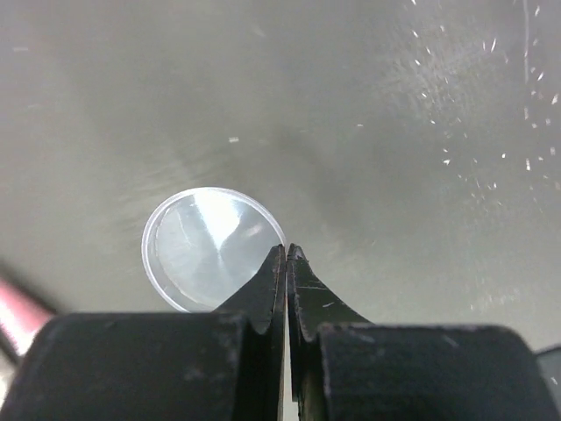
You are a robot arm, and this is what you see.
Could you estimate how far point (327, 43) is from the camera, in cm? Around 16.5 cm
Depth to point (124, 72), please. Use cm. Around 17.5 cm
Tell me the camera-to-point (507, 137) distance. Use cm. Around 17.2 cm
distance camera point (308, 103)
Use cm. Around 17.4 cm
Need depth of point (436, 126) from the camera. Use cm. Around 17.3 cm
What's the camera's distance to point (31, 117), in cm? Around 18.4 cm
